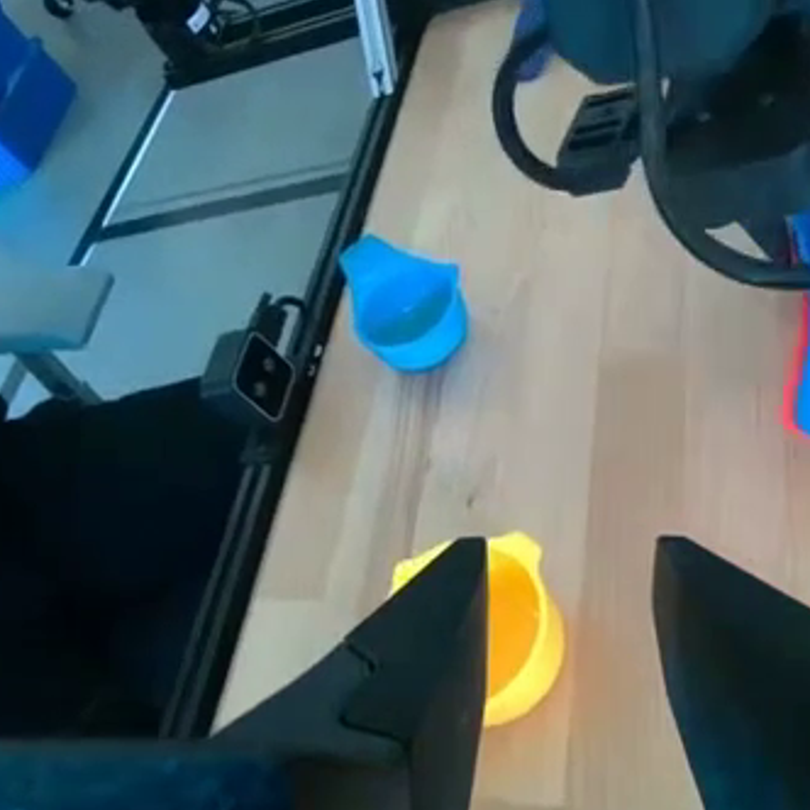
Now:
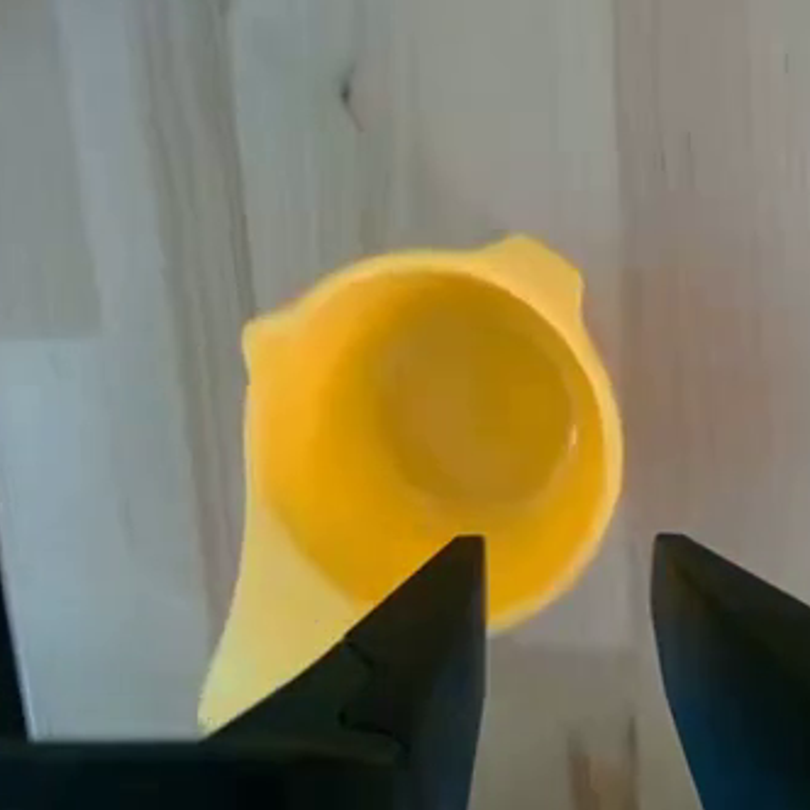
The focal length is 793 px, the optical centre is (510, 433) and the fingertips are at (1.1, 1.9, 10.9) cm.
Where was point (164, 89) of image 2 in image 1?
[390, 496]
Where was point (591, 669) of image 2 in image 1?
out of view
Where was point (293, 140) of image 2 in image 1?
[441, 519]
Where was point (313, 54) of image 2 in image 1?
[459, 485]
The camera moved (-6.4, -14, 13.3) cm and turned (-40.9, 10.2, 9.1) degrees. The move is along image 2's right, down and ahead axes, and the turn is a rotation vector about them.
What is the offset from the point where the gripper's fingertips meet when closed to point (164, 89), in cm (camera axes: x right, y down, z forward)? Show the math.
Match in image 1: (390, 496)
Lens distortion: small
With the camera's turn undone = (390, 496) rotated by (40.9, -10.2, -9.1) degrees = (147, -122)
Shift in y = -122 - 89 = -211 px
Pixels from centre = -122 - 433 = -555 px
Depth = (focal length * move down - pixels from centre * move ahead) / shift = (793 * (-14) - (-555) * 13.3) / (-211) = (-11102 - (-7381.5)) / (-211) = -3720.5 / (-211) = 17.6 cm
Right of the camera = (x - centre x) * depth / focal length = (164 - 510) * 17.6 / 793 = -7.7 cm
Down from the camera = (y - centre y) * depth / focal length = (89 - 433) * 17.6 / 793 = -7.6 cm
Offset = (right, down, depth) - fingertips = (-7.7, -7.6, 17.6) - (1.1, 1.9, 10.9) = (-8.8, -9.5, 6.7) cm
Between the fingers? no
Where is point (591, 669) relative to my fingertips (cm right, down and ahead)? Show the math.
Match in image 1: out of view, so can't triangulate
Depth by eye: about 18.8 cm
Right of the camera = (x - centre x) * depth / focal length = (591 - 510) * 18.8 / 793 = 1.9 cm
Down from the camera = (y - centre y) * depth / focal length = (669 - 433) * 18.8 / 793 = 5.6 cm
Offset = (right, down, depth) - fingertips = (1.9, 5.6, 18.8) - (1.1, 1.9, 10.9) = (0.8, 3.7, 7.9) cm
Between the fingers? no
